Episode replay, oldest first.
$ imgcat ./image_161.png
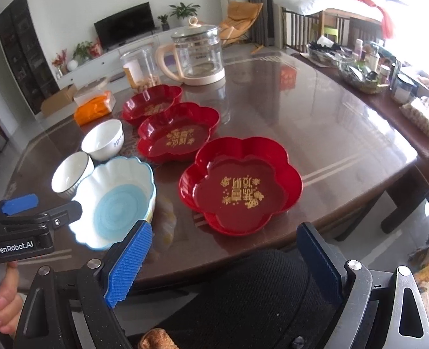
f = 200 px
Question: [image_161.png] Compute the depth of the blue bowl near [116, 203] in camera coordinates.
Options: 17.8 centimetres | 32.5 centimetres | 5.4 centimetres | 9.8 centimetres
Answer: 32.5 centimetres

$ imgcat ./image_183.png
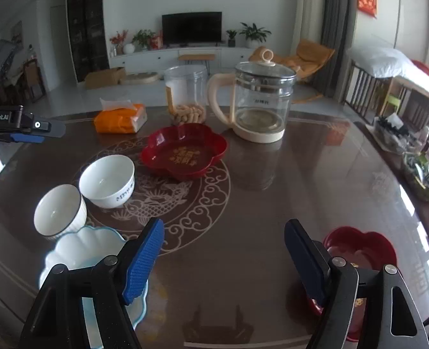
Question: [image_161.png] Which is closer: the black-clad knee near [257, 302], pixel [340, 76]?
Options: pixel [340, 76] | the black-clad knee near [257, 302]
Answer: the black-clad knee near [257, 302]

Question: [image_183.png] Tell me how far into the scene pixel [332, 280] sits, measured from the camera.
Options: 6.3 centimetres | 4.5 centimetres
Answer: 6.3 centimetres

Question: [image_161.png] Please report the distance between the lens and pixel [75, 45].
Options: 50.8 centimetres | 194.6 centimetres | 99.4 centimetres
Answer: 194.6 centimetres

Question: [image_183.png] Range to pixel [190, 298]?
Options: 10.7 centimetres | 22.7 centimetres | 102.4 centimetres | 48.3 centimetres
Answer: 22.7 centimetres

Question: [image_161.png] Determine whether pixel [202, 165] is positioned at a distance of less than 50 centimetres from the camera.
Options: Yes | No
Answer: Yes

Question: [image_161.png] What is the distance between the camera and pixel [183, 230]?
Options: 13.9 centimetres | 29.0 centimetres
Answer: 29.0 centimetres

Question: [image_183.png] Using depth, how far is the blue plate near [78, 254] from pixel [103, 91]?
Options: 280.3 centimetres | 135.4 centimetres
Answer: 280.3 centimetres

